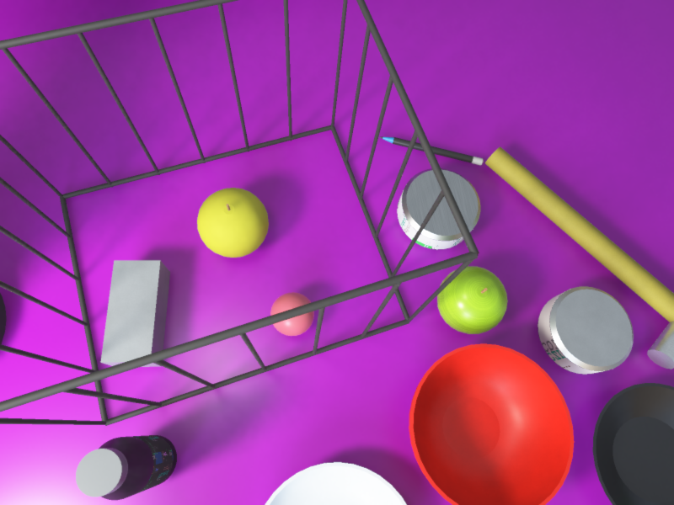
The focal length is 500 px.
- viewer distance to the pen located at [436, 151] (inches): 22.8
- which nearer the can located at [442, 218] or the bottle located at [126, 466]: bottle
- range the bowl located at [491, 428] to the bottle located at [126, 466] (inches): 12.9
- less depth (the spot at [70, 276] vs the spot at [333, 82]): spot at [70, 276]
